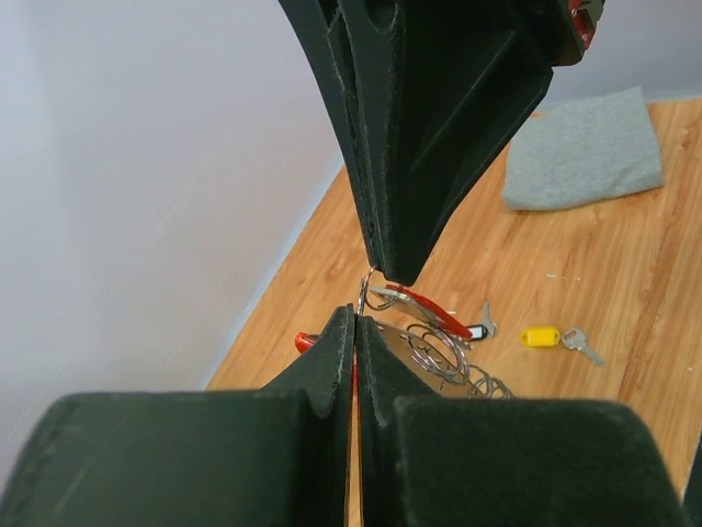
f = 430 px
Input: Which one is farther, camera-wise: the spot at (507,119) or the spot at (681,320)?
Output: the spot at (681,320)
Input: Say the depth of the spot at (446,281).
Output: 24.7 in from the camera.
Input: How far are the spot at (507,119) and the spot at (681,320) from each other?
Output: 16.7 in
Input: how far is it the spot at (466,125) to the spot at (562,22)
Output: It comes to 1.4 in.
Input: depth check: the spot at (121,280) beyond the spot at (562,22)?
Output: Yep.
